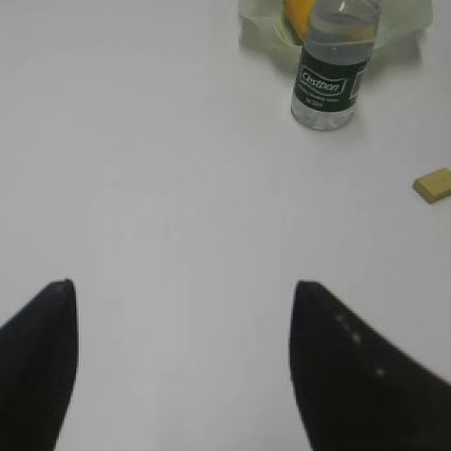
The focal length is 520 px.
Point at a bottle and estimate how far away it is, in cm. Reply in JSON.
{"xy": [337, 47], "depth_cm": 42.9}
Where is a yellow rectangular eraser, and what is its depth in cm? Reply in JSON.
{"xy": [440, 182], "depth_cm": 43.4}
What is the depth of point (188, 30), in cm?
60.9
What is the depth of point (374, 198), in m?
0.44
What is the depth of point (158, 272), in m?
0.39
